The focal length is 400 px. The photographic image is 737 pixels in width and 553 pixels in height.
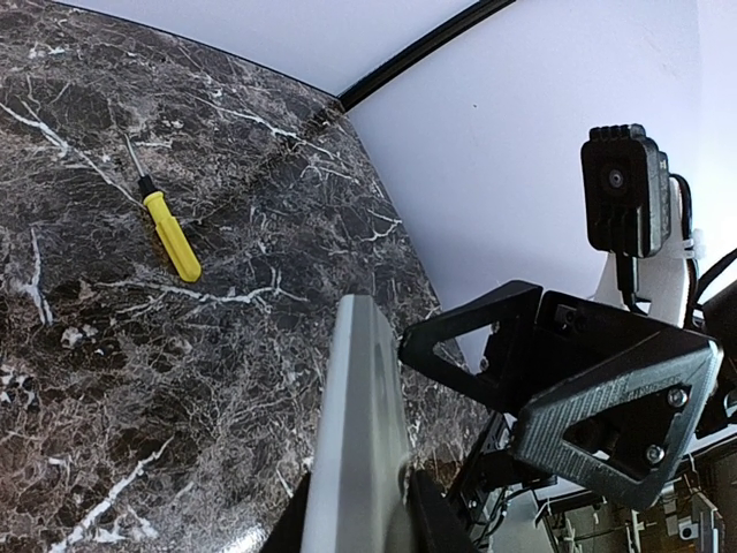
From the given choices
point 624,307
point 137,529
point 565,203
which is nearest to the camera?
point 624,307

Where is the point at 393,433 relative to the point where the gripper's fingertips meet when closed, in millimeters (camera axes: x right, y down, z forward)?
(6, -15, 2)

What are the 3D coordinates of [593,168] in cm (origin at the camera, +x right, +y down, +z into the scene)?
(10.0, -4.7, 14.4)

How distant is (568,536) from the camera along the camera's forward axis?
10.124ft

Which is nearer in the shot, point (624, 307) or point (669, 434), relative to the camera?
point (669, 434)

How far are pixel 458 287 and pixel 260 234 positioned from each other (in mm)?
479

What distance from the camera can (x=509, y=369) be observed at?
0.590ft

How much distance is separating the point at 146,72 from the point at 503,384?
45.3cm

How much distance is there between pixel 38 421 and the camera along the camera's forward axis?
0.563ft

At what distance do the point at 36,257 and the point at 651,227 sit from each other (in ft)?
1.134

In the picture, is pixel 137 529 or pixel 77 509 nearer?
pixel 77 509

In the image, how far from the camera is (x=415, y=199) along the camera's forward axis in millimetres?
799

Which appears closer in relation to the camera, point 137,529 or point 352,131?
point 137,529

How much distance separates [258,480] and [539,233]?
631mm

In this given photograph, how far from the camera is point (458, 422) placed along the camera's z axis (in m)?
0.588

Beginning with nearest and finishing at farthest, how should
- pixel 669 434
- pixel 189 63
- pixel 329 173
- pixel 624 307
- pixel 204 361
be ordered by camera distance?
1. pixel 669 434
2. pixel 624 307
3. pixel 204 361
4. pixel 189 63
5. pixel 329 173

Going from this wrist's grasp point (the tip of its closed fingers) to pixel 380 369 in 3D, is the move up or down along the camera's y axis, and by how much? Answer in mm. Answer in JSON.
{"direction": "up", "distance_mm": 27}

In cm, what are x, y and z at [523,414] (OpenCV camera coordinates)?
(4.2, 3.4, 9.0)

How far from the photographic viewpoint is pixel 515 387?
183mm

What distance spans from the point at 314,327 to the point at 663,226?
0.345 meters

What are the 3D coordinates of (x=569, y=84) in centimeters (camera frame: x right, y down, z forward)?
(39.9, -36.6, 61.4)

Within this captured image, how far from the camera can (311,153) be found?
1.881ft

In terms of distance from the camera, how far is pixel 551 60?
623mm

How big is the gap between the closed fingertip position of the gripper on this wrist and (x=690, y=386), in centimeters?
10.8

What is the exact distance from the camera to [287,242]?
17.34 inches

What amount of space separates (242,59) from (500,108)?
48.5 centimetres

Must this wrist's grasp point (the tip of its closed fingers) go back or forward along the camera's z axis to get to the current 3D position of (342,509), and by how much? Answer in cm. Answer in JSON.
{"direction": "back", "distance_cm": 3.1}
